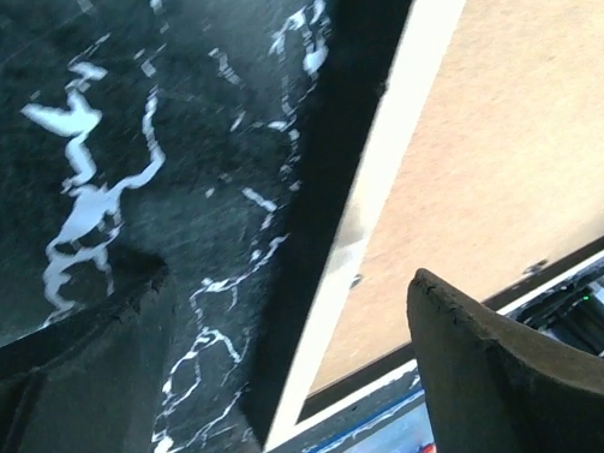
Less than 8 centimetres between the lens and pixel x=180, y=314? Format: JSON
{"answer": false}
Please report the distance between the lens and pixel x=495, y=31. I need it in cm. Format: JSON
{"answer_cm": 14.2}
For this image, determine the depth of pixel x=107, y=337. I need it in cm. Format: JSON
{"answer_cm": 9.5}
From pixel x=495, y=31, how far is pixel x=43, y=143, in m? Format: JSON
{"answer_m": 0.118}
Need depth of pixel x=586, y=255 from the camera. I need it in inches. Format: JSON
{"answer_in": 15.6}
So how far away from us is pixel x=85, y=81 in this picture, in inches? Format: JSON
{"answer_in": 3.7}
